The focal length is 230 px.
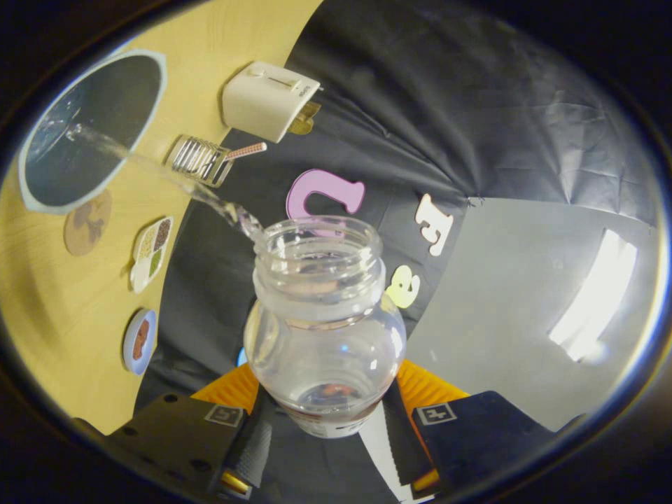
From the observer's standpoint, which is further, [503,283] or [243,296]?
[503,283]

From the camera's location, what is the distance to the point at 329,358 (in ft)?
0.245

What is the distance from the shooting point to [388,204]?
107.1cm

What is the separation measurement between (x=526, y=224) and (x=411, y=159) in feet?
2.864

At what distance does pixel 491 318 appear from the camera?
43.91 inches

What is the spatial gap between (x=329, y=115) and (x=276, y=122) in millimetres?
629

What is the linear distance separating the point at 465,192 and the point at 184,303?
1.713 m

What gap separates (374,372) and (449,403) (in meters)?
0.037

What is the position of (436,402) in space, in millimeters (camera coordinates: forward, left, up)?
(72, -44, -74)

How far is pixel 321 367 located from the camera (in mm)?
75

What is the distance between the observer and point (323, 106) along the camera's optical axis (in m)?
0.821

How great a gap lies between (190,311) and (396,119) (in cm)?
125.0

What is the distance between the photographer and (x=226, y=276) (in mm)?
751

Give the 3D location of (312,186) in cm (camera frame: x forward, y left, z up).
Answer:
(87.7, 9.2, 29.9)

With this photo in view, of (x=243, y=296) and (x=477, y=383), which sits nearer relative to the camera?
(x=243, y=296)

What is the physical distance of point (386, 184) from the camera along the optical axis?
105.2 centimetres

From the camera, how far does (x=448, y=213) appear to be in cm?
132.1

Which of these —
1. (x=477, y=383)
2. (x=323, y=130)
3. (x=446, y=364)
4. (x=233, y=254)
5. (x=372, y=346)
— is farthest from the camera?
(x=446, y=364)

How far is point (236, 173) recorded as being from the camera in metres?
0.724

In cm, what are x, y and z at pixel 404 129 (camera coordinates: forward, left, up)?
(92.5, -33.2, 67.8)

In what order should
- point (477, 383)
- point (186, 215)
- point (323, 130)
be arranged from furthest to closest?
point (477, 383), point (323, 130), point (186, 215)

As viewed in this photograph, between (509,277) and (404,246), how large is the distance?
2.392 feet
